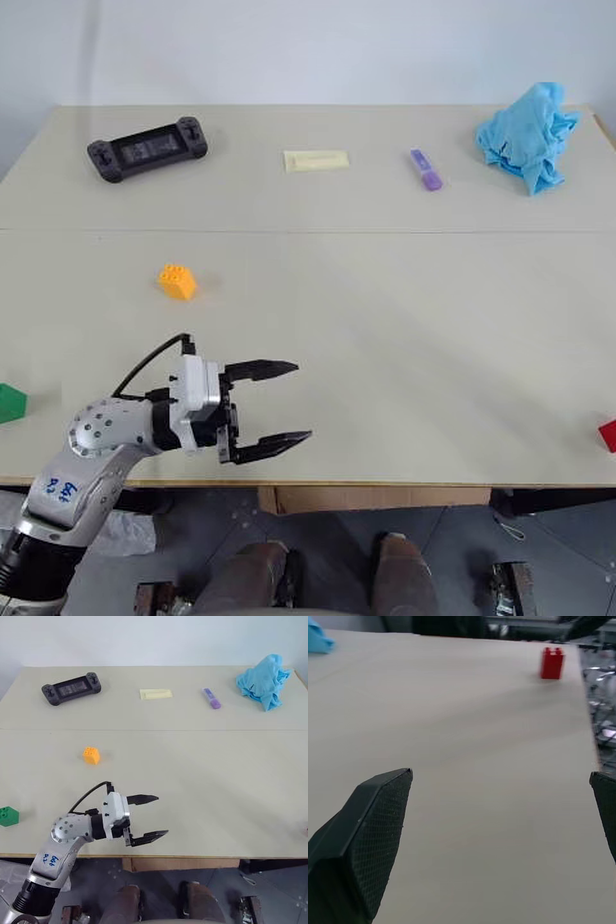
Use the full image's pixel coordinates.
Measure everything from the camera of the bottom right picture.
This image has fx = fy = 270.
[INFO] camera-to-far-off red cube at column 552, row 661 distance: 43.2 cm
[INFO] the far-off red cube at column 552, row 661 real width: 3.6 cm
